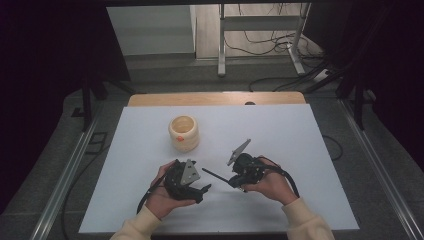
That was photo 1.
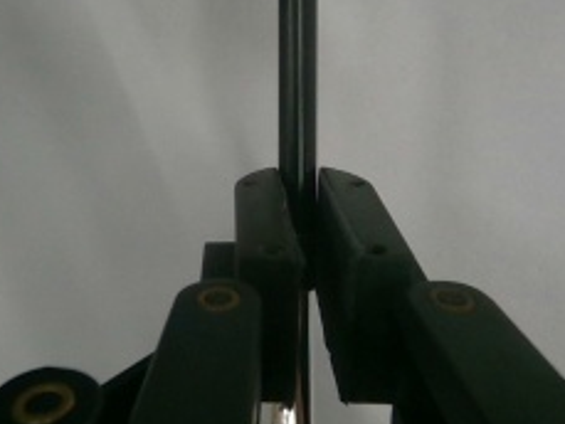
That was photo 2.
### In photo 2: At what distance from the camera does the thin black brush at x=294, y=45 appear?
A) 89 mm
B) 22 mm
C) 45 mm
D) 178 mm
A

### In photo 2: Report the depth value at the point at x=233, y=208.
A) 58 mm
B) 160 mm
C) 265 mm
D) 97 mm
B

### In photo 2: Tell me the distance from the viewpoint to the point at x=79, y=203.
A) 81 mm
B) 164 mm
B

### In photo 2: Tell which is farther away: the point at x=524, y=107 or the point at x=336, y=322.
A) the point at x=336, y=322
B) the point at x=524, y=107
B

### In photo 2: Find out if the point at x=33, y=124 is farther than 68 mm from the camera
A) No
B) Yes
B

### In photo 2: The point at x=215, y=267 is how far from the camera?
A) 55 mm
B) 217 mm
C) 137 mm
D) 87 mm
D

